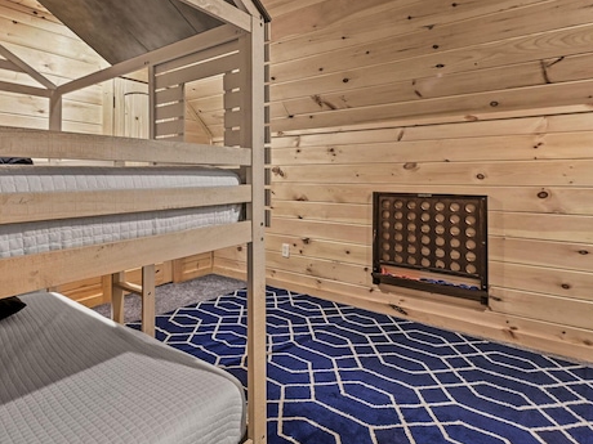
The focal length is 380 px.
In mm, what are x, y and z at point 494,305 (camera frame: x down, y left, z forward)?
(537, -1274, 2420)

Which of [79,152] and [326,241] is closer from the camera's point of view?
[79,152]

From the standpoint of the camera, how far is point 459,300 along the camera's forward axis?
2550 millimetres

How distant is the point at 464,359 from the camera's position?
215 cm

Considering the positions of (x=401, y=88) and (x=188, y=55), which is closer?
(x=188, y=55)

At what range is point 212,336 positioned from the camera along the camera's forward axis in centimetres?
243

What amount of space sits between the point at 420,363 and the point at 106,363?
1.60 metres

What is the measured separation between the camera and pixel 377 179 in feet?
9.43

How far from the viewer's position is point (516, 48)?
6.56 feet

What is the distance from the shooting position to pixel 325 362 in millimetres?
2112

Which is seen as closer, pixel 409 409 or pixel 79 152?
pixel 79 152

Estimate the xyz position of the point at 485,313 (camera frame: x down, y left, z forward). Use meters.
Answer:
(0.59, -1.23, 2.45)

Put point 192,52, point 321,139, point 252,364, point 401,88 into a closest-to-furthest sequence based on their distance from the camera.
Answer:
point 252,364, point 192,52, point 401,88, point 321,139

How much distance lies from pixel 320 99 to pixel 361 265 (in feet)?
4.41

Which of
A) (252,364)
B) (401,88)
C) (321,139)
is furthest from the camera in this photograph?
(321,139)

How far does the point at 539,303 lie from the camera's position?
228 centimetres

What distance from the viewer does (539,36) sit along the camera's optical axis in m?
1.91

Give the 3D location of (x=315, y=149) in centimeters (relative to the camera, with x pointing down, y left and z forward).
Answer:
(-62, -16, 320)

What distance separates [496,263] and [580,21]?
1387 millimetres

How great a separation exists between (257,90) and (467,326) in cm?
211

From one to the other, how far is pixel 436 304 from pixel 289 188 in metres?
1.57

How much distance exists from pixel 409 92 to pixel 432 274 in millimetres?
1263

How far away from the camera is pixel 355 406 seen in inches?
67.3
